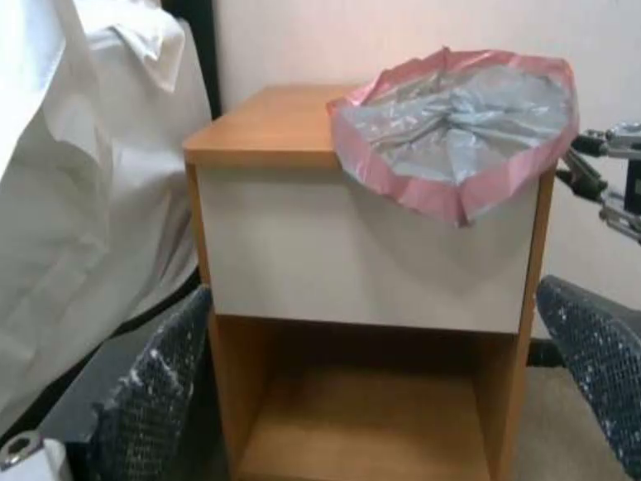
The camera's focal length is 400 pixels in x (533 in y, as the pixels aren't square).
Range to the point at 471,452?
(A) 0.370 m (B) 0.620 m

(B)

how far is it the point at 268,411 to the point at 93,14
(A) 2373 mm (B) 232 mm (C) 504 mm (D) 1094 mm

(C)

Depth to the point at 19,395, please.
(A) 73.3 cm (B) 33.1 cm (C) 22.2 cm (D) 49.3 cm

(B)

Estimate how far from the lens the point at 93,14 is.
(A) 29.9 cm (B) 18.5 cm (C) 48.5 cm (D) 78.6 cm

(C)

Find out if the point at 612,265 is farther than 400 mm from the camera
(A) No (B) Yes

(B)

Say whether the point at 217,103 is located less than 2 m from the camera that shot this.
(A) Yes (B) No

(A)

